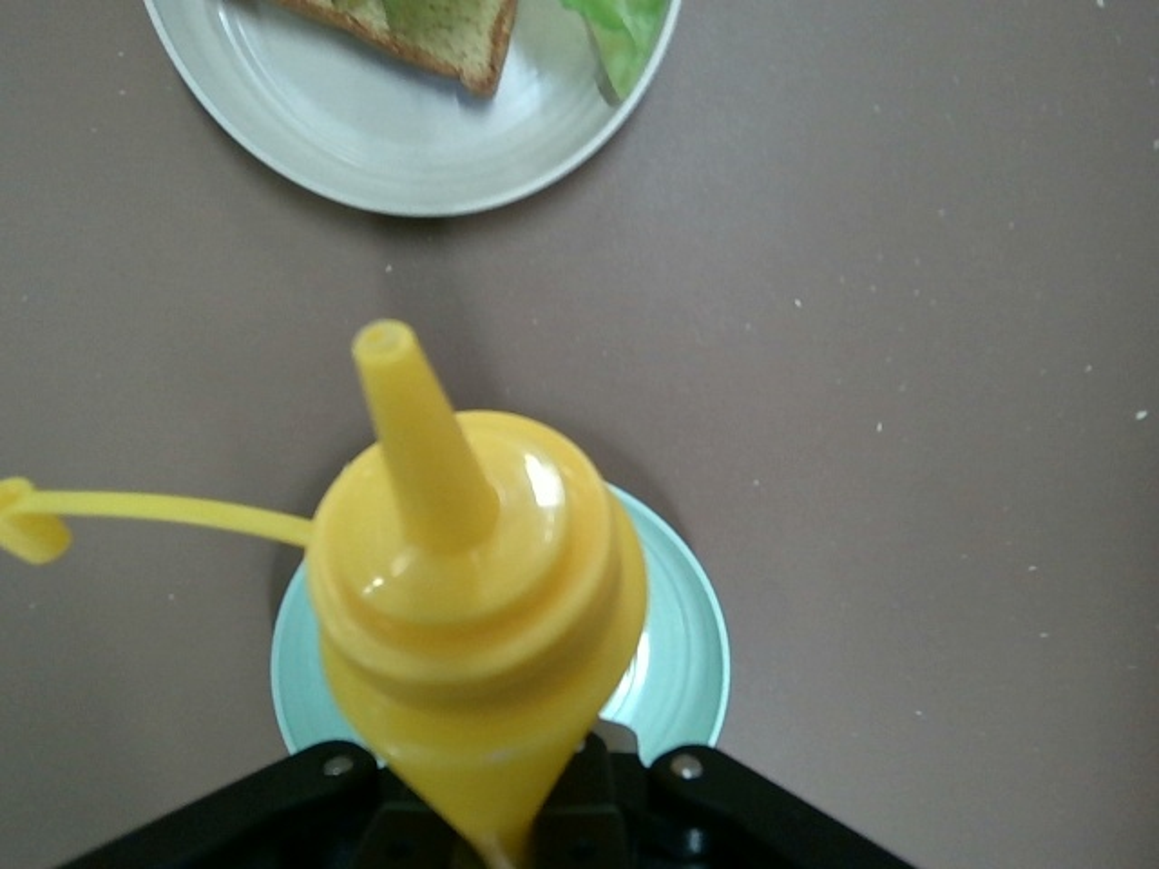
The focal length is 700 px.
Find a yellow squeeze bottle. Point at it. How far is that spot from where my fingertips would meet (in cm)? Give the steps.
Where the fingertips would meet: at (537, 692), depth ~ 16.4 cm
Yellow squeeze bottle: at (477, 562), depth ~ 9.9 cm
Forward = object depth - fingertip depth = 9.9 - 16.4 = -6.5 cm
Right of the fingertips ~ -0.4 cm
Down from the fingertips ~ -4.2 cm
Total distance = sqrt(forward**2 + right**2 + down**2) = sqrt((-6.5)**2 + (-0.4)**2 + (-4.2)**2) = 7.7 cm
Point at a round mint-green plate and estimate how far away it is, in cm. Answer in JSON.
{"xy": [670, 696], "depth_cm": 32.8}
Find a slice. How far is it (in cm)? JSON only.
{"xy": [453, 37], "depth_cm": 25.9}
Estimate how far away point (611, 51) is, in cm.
26.5
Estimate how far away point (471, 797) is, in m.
0.100
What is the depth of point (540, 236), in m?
0.297
